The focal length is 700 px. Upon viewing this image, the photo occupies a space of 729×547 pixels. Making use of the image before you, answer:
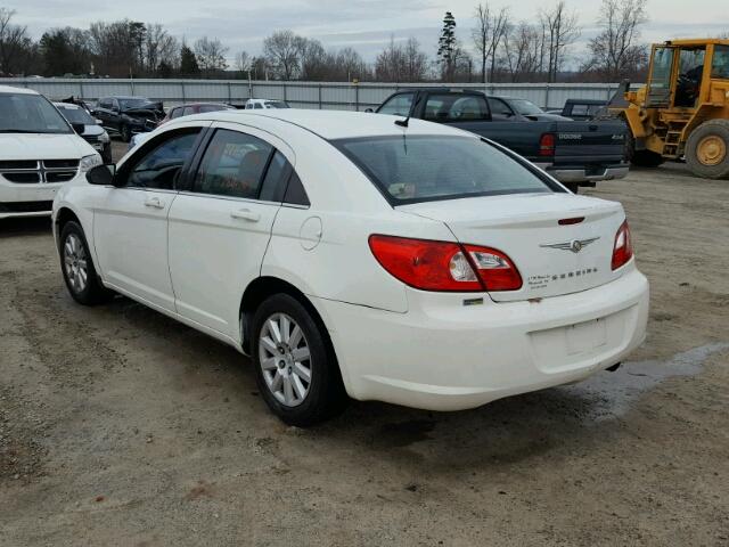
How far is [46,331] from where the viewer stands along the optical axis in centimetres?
528

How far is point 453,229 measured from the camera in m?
3.09

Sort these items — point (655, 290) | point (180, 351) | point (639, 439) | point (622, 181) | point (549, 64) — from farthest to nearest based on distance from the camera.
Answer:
point (549, 64)
point (622, 181)
point (655, 290)
point (180, 351)
point (639, 439)

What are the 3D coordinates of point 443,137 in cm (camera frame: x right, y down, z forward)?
(48, -82, 423)

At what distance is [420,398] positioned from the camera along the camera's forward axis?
311 centimetres

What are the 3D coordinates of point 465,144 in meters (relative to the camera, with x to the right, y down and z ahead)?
(0.61, -0.78, 4.25)

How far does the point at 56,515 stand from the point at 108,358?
73.7 inches

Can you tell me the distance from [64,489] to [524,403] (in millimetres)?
2456

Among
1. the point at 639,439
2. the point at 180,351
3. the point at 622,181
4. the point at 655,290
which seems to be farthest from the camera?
the point at 622,181

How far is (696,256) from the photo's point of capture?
8.05m

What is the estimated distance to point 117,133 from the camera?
27859mm

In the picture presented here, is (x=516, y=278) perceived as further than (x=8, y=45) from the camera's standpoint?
No

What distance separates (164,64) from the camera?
79125mm

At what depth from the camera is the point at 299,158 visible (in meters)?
3.68

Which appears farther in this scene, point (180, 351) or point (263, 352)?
point (180, 351)

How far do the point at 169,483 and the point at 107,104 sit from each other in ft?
93.9

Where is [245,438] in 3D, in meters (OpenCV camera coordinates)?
(-0.61, 0.85, 3.62)

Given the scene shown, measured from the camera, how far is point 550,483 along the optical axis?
3195 mm

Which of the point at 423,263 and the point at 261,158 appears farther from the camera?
the point at 261,158

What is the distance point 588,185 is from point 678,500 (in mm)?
9098

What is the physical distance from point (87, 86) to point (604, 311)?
4355 cm

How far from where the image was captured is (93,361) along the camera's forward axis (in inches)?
184

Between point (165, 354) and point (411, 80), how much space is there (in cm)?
6964
